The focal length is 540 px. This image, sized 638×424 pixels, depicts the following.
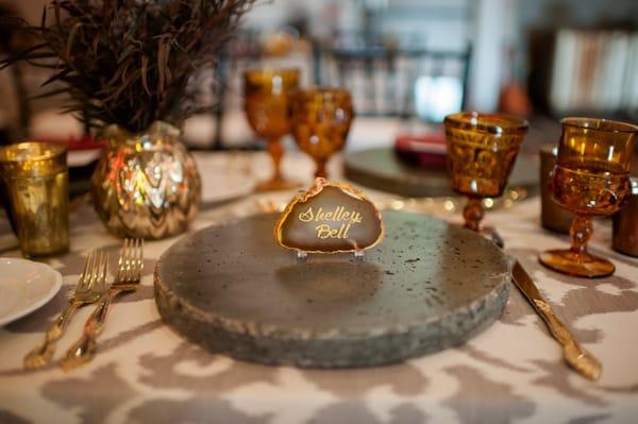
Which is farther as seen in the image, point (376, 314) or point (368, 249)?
point (368, 249)

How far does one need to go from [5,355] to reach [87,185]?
51 cm

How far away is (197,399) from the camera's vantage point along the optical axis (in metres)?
0.48

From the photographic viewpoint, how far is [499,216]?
1.02 metres

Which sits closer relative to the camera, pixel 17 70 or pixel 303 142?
pixel 303 142

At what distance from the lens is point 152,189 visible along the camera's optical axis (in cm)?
81

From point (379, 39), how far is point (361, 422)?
4349mm

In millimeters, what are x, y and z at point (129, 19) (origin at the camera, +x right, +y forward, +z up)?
(-270, 775, 274)

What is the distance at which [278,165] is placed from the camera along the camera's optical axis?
1215mm

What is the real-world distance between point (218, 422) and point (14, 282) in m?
0.34

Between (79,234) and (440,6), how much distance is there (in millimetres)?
4386

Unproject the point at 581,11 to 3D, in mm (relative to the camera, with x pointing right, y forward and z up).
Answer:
(1987, 4129, 1524)

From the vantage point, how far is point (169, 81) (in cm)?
78

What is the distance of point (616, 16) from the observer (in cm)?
411

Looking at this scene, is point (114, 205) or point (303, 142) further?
point (303, 142)

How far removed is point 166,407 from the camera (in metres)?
0.48

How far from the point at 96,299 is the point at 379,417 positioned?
367mm

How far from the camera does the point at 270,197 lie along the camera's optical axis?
1115mm

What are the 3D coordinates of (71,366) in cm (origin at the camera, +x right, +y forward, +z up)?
(-23, 51, -14)

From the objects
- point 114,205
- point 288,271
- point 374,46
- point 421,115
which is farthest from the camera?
point 374,46

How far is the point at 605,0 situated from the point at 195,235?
4.39 meters

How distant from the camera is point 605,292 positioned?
688 mm

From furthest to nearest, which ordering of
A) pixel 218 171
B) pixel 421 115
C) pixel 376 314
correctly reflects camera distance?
pixel 421 115
pixel 218 171
pixel 376 314
